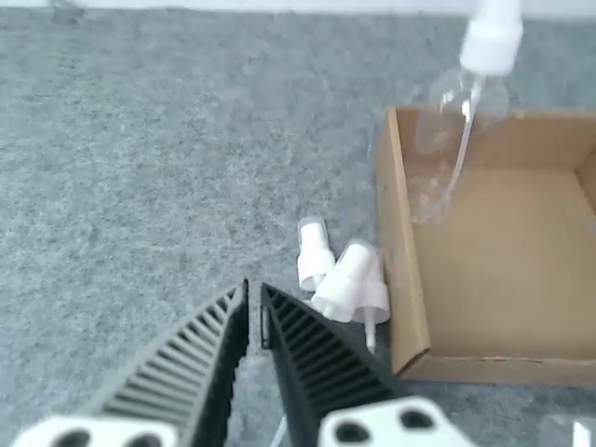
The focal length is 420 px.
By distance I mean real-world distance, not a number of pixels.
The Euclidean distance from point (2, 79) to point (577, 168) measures 480 mm.
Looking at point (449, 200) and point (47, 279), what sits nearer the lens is point (47, 279).
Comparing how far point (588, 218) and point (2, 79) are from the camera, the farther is point (2, 79).
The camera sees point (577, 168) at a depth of 327 mm.
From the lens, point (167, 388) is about 82 mm away.
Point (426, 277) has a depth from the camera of 275 mm.
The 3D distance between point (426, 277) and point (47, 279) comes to 238 mm.
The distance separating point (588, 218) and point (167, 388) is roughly 323 mm.
